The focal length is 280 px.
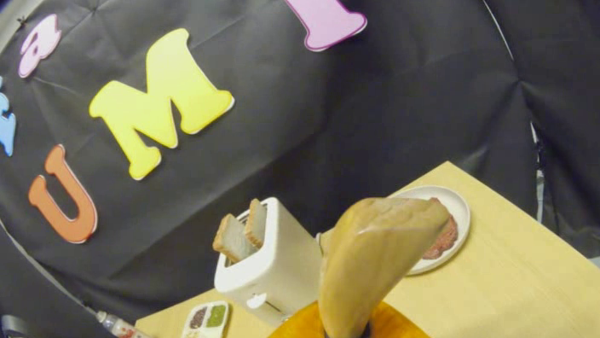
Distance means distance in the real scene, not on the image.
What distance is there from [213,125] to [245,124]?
0.084m

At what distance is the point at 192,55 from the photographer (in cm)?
61.4

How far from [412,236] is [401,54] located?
0.683 m

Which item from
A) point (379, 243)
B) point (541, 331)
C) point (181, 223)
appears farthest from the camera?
point (181, 223)

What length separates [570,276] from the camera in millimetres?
179

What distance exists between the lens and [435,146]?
2.248 feet

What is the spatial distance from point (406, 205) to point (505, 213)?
14.92 inches

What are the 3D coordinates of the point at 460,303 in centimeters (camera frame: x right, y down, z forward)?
(19.8, 19.3, 26.5)

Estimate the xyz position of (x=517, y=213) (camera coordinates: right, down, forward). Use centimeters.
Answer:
(32.7, 7.2, 31.5)

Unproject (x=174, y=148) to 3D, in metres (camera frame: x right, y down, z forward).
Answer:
(-0.332, -0.066, 0.667)

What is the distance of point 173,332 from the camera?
1.853 ft

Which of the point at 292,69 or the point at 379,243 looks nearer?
the point at 379,243

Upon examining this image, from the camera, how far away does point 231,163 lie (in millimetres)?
679

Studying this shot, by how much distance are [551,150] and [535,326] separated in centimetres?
71.5

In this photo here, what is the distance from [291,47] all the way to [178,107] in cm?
32.6

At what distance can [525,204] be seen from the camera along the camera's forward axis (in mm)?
729

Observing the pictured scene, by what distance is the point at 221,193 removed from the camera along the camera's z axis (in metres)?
0.693

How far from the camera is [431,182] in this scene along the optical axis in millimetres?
518

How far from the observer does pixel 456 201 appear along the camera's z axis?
40.0 cm

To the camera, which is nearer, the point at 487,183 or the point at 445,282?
the point at 445,282

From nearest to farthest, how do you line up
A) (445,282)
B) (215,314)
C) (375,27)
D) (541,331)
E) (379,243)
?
1. (379,243)
2. (541,331)
3. (445,282)
4. (215,314)
5. (375,27)

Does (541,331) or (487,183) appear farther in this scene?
(487,183)

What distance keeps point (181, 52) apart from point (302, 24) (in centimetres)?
31.7
